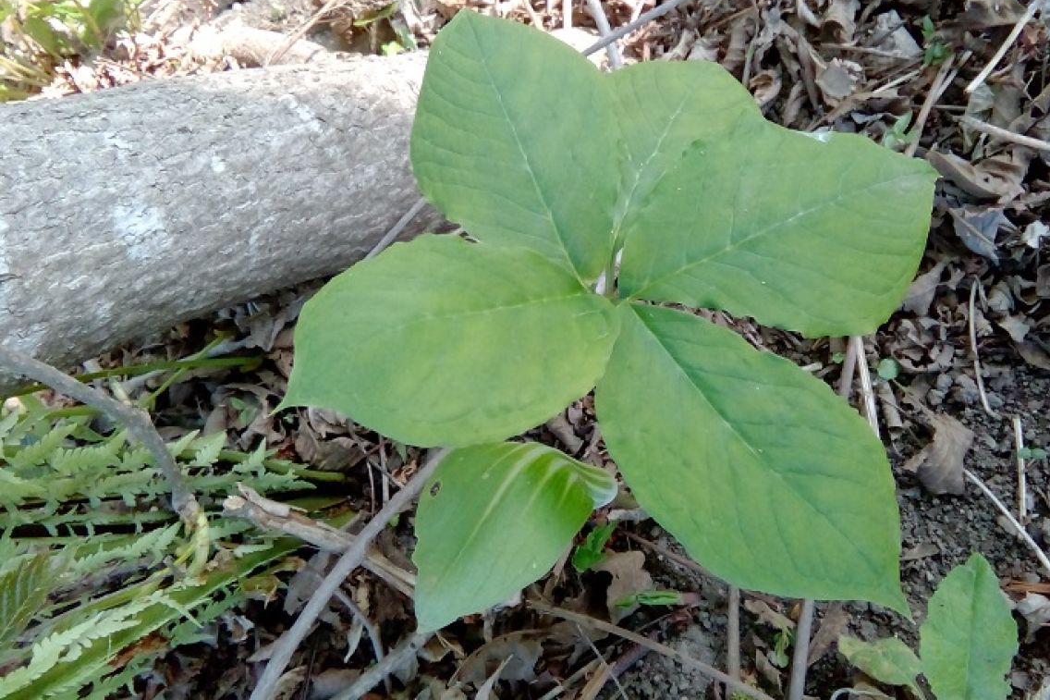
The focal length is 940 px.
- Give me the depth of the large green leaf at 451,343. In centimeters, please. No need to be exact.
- 38 centimeters, roughly.
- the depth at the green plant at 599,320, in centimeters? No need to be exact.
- Its depth is about 40 centimeters.
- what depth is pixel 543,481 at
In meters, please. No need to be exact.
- Its depth is about 0.48 meters.
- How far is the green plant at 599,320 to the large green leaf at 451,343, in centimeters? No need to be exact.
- About 7 centimeters.
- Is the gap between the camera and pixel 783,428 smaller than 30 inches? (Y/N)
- Y.
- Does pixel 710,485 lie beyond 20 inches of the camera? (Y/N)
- N.
